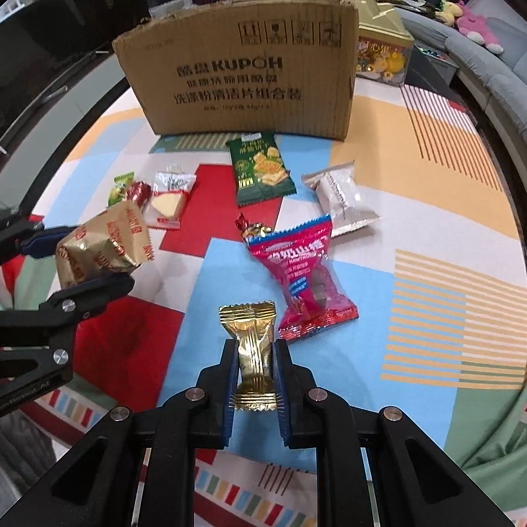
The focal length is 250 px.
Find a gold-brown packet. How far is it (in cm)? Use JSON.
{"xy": [247, 322], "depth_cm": 12.8}
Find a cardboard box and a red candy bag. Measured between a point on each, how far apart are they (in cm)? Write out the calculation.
Cardboard box: pixel (254, 65), depth ≈ 16.0 cm
Red candy bag: pixel (292, 255), depth ≈ 15.1 cm
Difference across the image ≈ 17.6 cm
Depth difference = 16.0 − 15.1 = 0.9 cm
Straight-line distance = √(difference across the image² + depth difference²) = √(17.6² + 0.9²) = 17.6 cm
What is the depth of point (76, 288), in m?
0.103
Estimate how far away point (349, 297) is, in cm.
17.3
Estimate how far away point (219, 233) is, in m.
0.207
